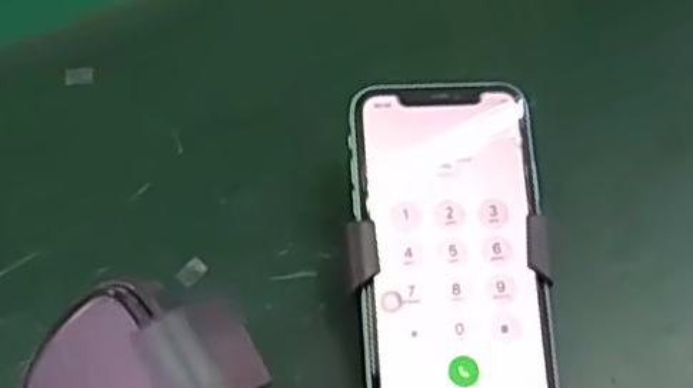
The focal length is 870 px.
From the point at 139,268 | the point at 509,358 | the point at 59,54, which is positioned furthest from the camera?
the point at 59,54

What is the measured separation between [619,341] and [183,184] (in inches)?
8.08

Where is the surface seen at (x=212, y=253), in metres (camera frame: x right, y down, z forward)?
(-0.059, 0.026, 0.385)

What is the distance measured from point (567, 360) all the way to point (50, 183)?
0.789 ft

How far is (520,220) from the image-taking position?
1.148 ft

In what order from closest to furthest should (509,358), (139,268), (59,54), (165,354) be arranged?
1. (165,354)
2. (509,358)
3. (139,268)
4. (59,54)

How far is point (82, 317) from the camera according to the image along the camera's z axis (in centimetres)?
25.3

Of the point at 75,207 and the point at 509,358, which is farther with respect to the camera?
the point at 75,207

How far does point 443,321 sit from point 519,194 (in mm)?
61

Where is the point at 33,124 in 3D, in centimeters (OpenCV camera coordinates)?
(-14.5, -3.2, 40.5)

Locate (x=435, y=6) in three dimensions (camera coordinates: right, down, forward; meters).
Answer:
(0.045, -0.095, 0.443)

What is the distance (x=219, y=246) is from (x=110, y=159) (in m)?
0.07

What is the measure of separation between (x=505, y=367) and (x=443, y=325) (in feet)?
0.09

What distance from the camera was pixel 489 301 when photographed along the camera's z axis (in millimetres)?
345

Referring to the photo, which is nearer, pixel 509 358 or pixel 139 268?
pixel 509 358

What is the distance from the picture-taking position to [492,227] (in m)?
0.35

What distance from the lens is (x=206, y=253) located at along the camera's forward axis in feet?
1.26

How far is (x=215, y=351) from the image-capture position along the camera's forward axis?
0.23 meters

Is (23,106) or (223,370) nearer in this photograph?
(223,370)

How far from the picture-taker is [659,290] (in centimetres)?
38.4

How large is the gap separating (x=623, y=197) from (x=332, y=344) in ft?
0.51

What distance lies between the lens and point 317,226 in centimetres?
39.2

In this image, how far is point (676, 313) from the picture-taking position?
0.38 metres
